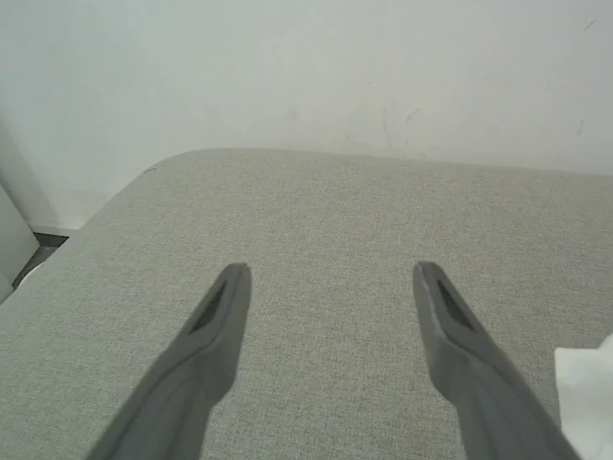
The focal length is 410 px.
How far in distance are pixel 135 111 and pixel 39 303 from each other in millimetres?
441

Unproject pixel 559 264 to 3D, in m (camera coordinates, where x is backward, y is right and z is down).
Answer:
(-0.276, 0.179, 0.025)

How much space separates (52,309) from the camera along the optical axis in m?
0.33

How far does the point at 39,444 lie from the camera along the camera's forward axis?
251 mm

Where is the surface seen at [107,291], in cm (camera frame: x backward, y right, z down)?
(-33.4, -15.3, 4.7)

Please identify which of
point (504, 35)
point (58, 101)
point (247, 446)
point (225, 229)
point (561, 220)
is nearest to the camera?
point (247, 446)

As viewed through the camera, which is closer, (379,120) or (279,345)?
(279,345)

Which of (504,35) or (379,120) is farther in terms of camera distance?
(379,120)

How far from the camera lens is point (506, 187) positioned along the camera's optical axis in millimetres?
360

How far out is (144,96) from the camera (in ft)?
2.19

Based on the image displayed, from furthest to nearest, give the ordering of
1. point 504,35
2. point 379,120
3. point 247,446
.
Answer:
1. point 379,120
2. point 504,35
3. point 247,446

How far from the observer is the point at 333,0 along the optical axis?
496 millimetres

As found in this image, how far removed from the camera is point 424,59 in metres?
0.52

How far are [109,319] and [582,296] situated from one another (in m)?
0.33

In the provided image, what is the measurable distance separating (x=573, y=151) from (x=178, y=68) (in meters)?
0.58

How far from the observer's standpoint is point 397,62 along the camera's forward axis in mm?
528

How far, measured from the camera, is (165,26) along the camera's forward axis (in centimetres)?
57.5

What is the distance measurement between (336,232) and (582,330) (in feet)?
0.61

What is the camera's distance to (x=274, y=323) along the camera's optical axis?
28.2 centimetres

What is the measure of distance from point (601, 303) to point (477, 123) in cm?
37.0

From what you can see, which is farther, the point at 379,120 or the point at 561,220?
the point at 379,120

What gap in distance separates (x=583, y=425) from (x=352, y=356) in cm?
12.6

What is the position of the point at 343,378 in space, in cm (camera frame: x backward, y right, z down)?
(-24.5, 2.2, 8.7)
